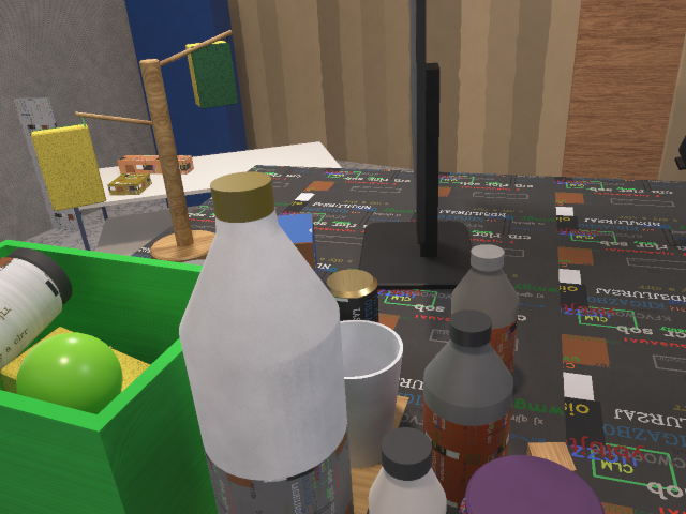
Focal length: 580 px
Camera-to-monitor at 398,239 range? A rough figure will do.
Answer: about 93 centimeters
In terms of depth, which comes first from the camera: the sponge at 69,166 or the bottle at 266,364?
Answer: the bottle
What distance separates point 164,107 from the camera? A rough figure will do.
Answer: about 85 centimeters
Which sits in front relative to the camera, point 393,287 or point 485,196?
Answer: point 393,287
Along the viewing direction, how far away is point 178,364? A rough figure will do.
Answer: about 40 centimeters
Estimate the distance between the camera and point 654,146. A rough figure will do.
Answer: about 166 centimeters
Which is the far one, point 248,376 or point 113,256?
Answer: point 113,256
